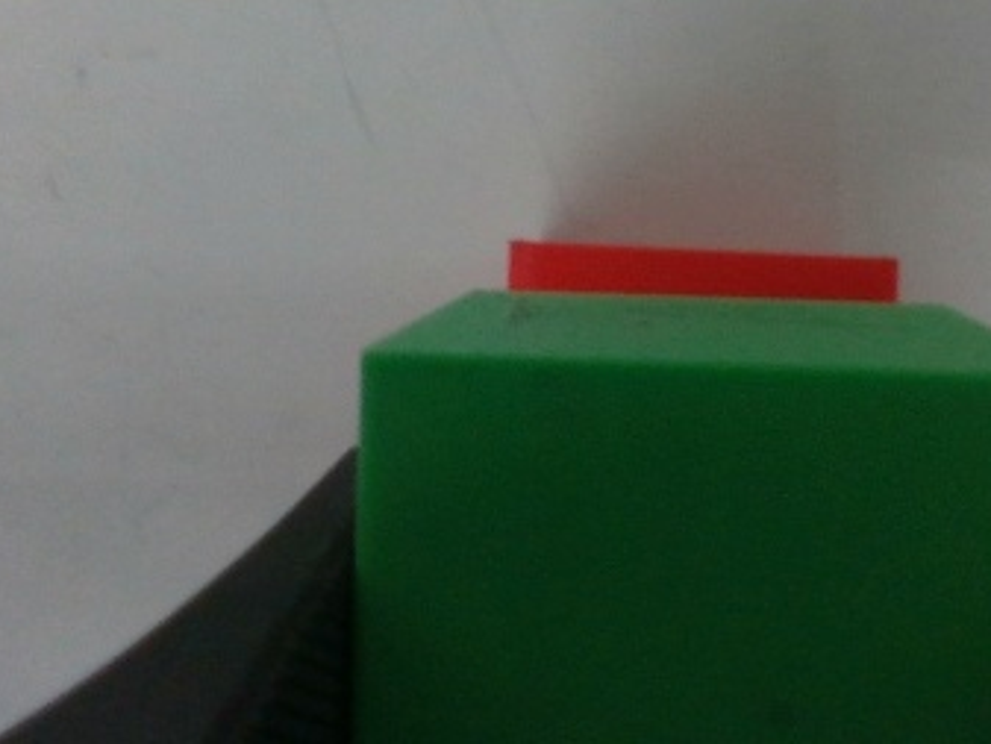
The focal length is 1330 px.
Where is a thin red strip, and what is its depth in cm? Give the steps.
Pixel: (704, 272)
Opposite edges: (508, 265), (898, 281)
Apparent size = √((898 - 508)² + (281 - 265)²) = 390 px
Actual size ≈ 6.0 cm
Depth = focal length · actual size / apparent size = 1330 · 6.0 / 390 = 20.5 cm
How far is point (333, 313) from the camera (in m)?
0.208
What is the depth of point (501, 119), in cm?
21.0
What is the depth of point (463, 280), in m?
0.208
